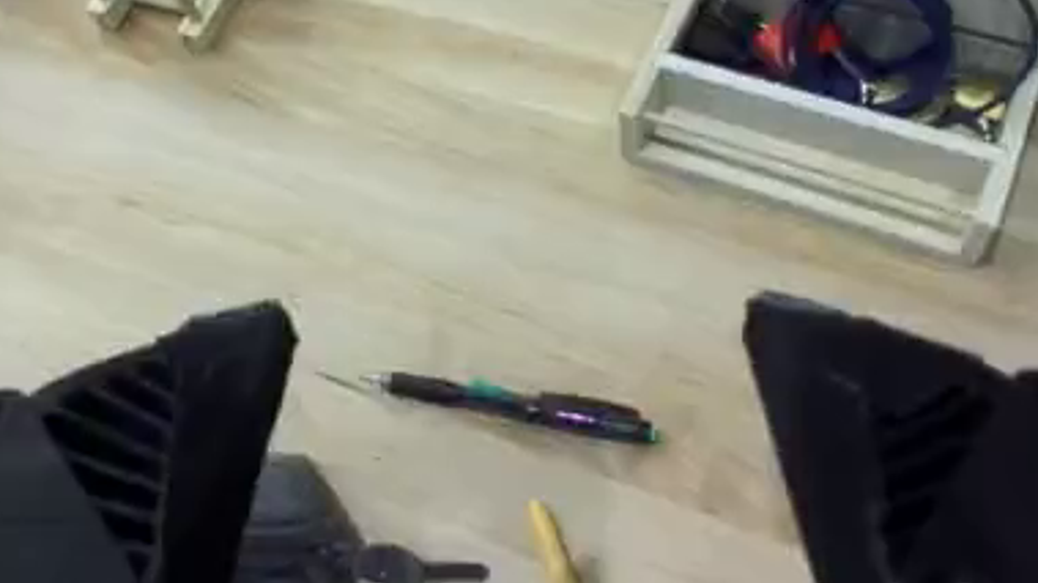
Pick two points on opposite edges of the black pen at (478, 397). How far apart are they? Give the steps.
True size ≈ 14.5 cm
Opposite edges: (365, 377), (656, 429)
Size in the image = √((656 − 365)² + (429 − 377)²) = 296 px
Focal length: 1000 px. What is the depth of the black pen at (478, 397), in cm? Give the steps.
Depth = focal length × true size / size in the image = 1000 × 14.5 / 296 = 49.0 cm
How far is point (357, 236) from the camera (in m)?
0.537
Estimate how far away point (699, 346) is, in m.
0.482
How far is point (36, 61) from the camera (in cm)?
63.0
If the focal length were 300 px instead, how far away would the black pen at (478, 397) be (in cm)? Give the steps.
Depth = focal length × true size / size in the image = 300 × 14.5 / 296 = 14.7 cm
